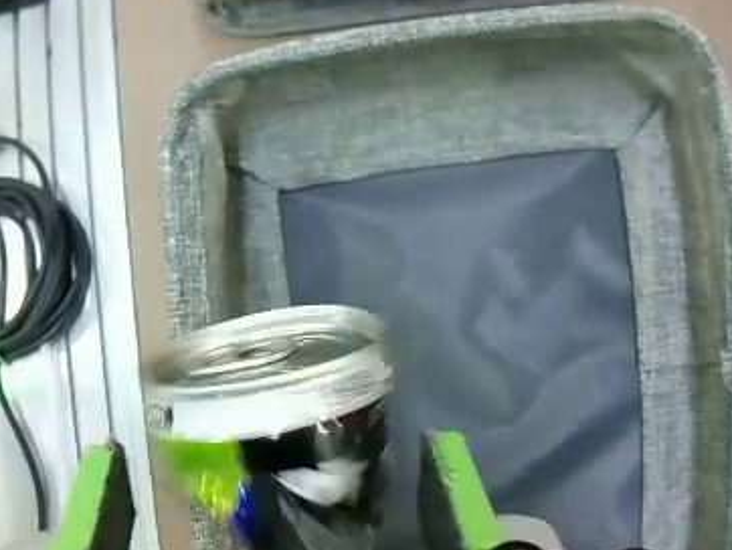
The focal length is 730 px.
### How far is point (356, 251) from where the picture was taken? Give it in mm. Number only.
345

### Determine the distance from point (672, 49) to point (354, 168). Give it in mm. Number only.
154

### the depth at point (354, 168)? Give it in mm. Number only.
343

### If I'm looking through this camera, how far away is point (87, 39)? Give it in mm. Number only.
528

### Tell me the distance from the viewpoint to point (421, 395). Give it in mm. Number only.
342

